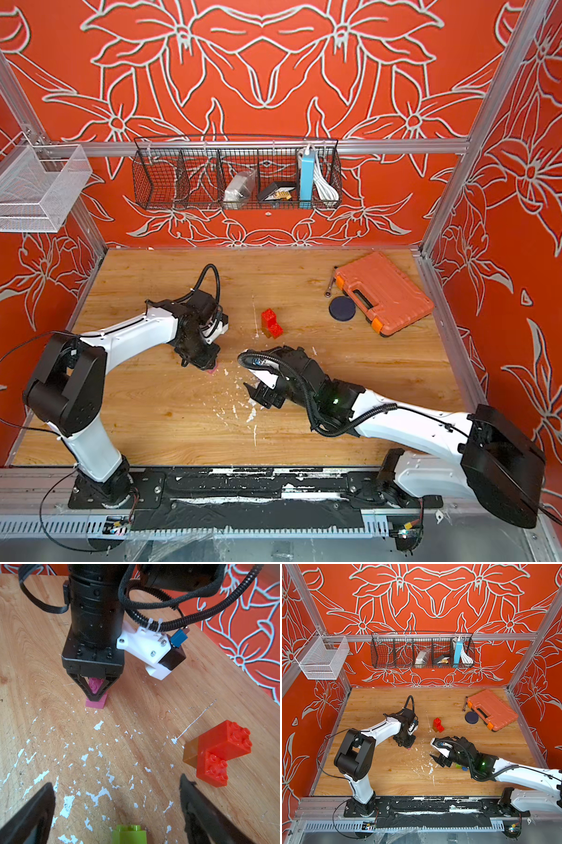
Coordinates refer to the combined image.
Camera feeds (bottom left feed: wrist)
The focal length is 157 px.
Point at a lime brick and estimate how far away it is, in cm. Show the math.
Pixel: (130, 833)
Edges: (112, 834), (146, 834)
Size in the image = 146 - 112 = 34 px
Physical size: about 4.1 cm
Distance = focal length * physical size / size in the image = 157 * 4.1 / 34 = 18.9 cm
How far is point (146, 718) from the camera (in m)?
0.298
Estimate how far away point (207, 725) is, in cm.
32.8
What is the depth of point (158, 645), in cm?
19.3
